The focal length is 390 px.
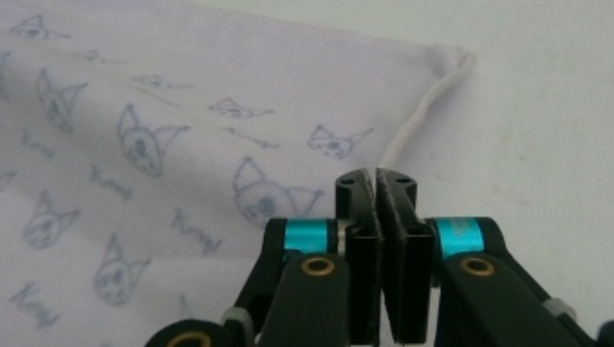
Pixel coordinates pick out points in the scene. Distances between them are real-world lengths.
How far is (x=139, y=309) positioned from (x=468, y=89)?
0.595 ft

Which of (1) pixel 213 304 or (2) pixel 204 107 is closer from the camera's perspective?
(1) pixel 213 304

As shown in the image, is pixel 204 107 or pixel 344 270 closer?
pixel 344 270

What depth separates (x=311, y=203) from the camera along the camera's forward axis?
0.153 m

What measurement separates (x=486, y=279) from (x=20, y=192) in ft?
0.724

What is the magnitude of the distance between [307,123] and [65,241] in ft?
0.404

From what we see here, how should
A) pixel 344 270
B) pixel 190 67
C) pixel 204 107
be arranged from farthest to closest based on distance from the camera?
pixel 190 67 → pixel 204 107 → pixel 344 270

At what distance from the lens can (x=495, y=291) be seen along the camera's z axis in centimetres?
6.2

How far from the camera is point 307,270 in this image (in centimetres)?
7.0

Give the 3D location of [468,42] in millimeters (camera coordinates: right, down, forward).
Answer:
(92, -74, 220)

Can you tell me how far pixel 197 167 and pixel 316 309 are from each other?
120mm

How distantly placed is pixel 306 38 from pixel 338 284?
0.197m

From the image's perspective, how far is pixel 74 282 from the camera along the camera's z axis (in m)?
0.171

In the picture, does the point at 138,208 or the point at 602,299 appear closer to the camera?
the point at 602,299

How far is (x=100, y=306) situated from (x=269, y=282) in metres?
0.120

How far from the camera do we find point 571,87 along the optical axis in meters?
0.186

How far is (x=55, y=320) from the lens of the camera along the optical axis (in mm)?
159

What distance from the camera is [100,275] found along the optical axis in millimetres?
171

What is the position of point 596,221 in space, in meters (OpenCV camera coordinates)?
(0.112, 0.018, 0.144)

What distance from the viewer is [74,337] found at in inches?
5.93

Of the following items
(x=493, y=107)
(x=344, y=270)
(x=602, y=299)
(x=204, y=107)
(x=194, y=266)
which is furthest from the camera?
(x=204, y=107)

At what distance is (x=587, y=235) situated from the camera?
0.141m

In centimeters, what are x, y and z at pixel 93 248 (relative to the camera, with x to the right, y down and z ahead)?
(-9.5, 3.3, 17.9)
